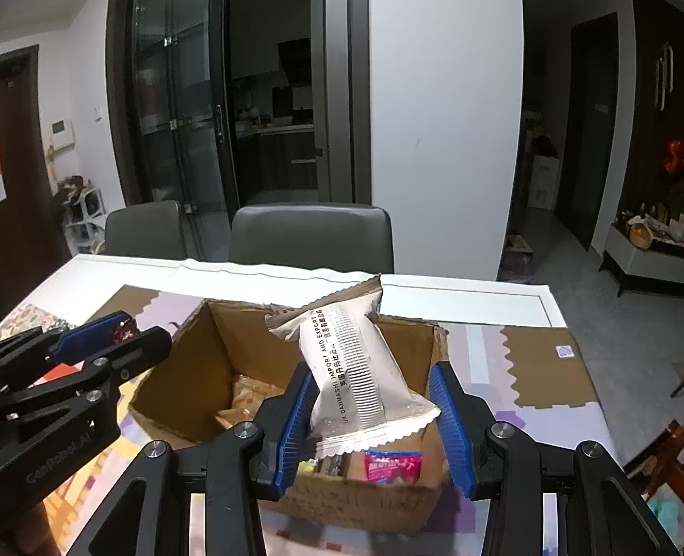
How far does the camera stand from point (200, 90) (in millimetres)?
1327

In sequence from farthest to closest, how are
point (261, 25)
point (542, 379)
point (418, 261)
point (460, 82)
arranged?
point (261, 25) → point (418, 261) → point (460, 82) → point (542, 379)

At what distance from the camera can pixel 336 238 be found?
2.146ft

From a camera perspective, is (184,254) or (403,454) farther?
(184,254)

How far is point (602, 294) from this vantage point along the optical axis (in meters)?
1.60

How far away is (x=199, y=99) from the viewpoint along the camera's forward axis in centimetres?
135.5

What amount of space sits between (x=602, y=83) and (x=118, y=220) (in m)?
3.23

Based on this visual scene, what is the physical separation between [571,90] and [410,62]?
2.42 metres

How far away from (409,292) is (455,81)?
0.92m

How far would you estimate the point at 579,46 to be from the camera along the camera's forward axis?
1.74 meters

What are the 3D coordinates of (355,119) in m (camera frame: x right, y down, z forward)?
(0.043, -0.630, 1.157)

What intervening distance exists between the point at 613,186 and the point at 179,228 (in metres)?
2.65

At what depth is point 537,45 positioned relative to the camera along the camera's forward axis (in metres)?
2.34

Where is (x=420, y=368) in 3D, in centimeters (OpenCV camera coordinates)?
(7.3, 8.5, 28.6)

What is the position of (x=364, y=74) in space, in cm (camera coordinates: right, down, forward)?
(6.8, -78.5, 104.5)

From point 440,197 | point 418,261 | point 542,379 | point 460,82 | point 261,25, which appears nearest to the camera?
point 542,379

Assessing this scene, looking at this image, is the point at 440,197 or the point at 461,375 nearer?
the point at 461,375

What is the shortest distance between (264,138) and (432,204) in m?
2.63

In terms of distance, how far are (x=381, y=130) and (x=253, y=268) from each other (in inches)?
31.96

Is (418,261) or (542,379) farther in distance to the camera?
(418,261)

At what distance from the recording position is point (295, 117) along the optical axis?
330.2 centimetres

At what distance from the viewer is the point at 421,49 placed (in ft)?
3.09

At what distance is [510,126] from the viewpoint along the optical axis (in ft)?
3.31
